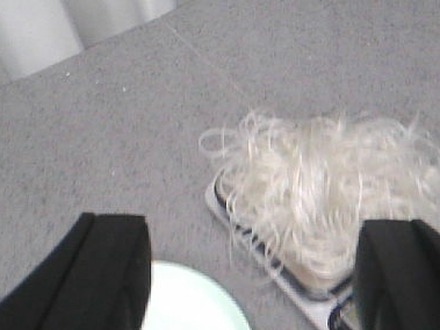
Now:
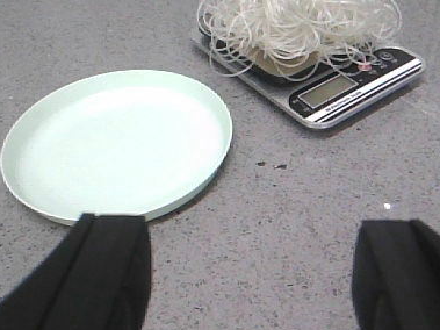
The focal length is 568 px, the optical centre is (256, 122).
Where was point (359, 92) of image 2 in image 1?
hidden
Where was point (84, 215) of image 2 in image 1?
on the gripper
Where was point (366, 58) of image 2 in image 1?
hidden
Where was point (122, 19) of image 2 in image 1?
[126, 153]
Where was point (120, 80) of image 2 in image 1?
hidden
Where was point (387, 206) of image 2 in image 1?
out of view
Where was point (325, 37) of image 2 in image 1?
hidden
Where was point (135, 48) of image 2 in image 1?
[141, 205]
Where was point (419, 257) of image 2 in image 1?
on the gripper
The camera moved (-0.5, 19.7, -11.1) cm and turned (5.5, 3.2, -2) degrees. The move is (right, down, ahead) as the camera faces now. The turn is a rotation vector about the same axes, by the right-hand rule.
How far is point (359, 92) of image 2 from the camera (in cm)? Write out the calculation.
Match in image 1: hidden, so can't triangulate
Depth by eye ≈ 50.1 cm
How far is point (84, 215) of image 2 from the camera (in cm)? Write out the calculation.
Match in image 1: it moves with the camera, so can't triangulate
Depth by eye ≈ 10.9 cm
